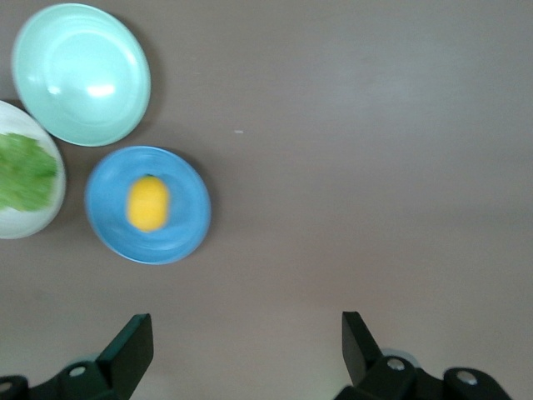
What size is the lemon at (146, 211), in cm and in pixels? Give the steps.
True span ≈ 8.6 cm
Opposite edges: (145, 232), (150, 176)
Span in pixels = √((150 − 145)² + (232 − 176)²) = 56 px
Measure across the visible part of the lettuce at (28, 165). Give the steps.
True span ≈ 11.4 cm
Opposite edges: (28, 137), (28, 210)
Span in pixels = 210 − 137 = 73 px
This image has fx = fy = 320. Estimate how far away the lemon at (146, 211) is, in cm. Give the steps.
Distance = focal length × true span ÷ span in pixels = 320 × 8.6 ÷ 56 = 49.1 cm
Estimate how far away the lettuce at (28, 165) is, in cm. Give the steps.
Distance = focal length × true span ÷ span in pixels = 320 × 11.4 ÷ 73 = 50.0 cm
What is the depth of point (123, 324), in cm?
60.8
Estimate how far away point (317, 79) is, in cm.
48.6
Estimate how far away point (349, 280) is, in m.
0.569
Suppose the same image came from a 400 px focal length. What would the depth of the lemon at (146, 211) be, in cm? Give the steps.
Distance = focal length × true span ÷ span in pixels = 400 × 8.6 ÷ 56 = 61.4 cm
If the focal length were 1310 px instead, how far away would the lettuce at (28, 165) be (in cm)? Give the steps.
Distance = focal length × true span ÷ span in pixels = 1310 × 11.4 ÷ 73 = 204.6 cm
